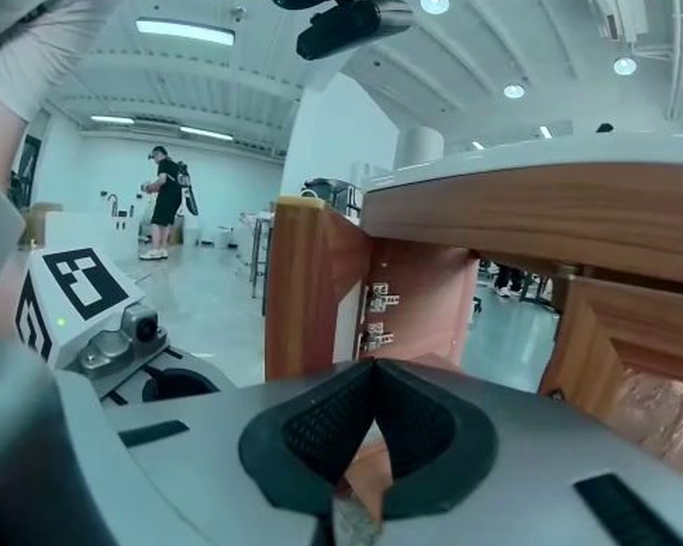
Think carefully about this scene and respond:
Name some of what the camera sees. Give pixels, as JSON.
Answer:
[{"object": "distant person", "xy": [171, 201]}, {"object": "countertop", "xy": [596, 149]}]

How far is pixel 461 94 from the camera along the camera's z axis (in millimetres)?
5275

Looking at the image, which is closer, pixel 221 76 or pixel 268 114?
pixel 221 76

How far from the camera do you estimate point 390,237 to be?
0.289m

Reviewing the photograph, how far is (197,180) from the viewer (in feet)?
15.990

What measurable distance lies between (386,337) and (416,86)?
8487 mm

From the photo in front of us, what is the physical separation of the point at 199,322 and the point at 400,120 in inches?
360.51

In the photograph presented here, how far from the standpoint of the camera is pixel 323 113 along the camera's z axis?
3228 mm

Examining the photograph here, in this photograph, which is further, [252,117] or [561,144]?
[252,117]

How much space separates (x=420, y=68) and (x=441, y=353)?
8.113 meters

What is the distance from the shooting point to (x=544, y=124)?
3.614 m

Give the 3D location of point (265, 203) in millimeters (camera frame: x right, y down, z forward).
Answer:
(-2160, -1899, 5692)

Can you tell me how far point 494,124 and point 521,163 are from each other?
844.2 cm

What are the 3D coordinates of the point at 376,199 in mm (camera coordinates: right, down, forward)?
(54, -118, 322)

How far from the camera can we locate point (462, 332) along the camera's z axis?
0.550 meters

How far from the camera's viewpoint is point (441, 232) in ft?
0.698

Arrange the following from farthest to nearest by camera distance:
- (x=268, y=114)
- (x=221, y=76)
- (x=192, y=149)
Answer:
(x=192, y=149) > (x=268, y=114) > (x=221, y=76)

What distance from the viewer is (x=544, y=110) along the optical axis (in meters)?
3.453
